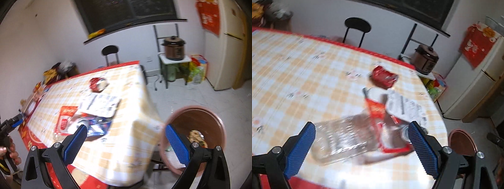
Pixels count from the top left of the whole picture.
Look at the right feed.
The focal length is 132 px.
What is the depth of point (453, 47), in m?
1.46
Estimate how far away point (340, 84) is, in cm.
46.1
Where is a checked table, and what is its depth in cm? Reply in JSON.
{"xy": [277, 80], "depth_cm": 39.1}
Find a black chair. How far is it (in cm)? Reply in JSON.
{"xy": [358, 25], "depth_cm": 107.3}
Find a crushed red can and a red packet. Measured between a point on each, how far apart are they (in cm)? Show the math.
Crushed red can: at (382, 77), depth ≈ 50.1 cm
Red packet: at (376, 109), depth ≈ 31.9 cm
Difference in the image plane ≈ 10.6 cm
Depth difference = 50.1 − 31.9 = 18.2 cm
Total distance = √(difference in the image plane² + depth difference²) = √(10.6² + 18.2²) = 21.1 cm
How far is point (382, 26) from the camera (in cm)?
134.1
